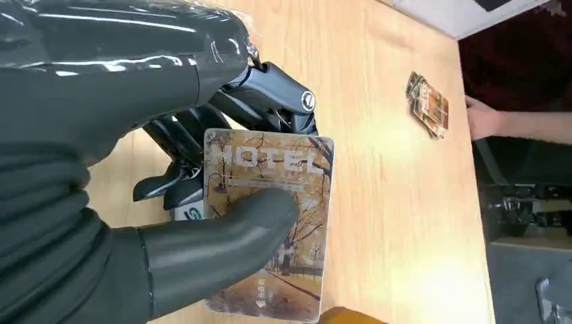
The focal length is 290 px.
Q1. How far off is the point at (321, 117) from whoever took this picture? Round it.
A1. It's roughly 34 centimetres from the lens.

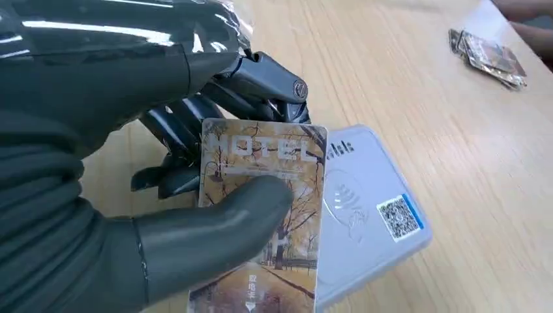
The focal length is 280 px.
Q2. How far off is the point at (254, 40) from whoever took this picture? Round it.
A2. It's roughly 27 centimetres from the lens.

